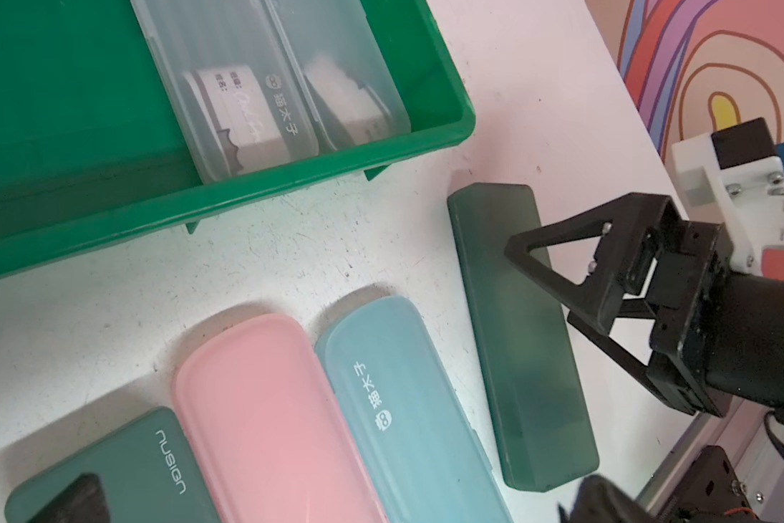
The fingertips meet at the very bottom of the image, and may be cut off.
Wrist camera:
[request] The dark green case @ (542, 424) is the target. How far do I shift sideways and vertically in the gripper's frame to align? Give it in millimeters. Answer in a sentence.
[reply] In the gripper's own frame, pointing the fingers straight at the dark green case @ (542, 424) calls for a shift of 140 mm to the right and 170 mm down.
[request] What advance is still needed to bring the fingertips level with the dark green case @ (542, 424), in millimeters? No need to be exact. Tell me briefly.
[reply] Something like 174 mm.
